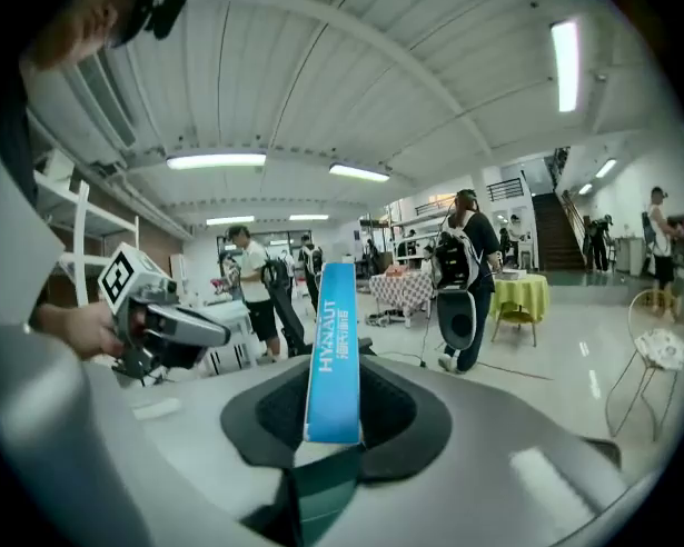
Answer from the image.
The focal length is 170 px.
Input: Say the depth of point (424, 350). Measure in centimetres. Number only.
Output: 167
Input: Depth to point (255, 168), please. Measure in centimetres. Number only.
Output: 233
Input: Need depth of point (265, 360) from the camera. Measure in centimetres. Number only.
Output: 184
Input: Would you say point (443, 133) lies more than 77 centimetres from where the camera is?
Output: Yes.
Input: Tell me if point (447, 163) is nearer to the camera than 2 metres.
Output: No.
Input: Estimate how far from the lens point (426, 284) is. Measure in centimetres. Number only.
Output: 242
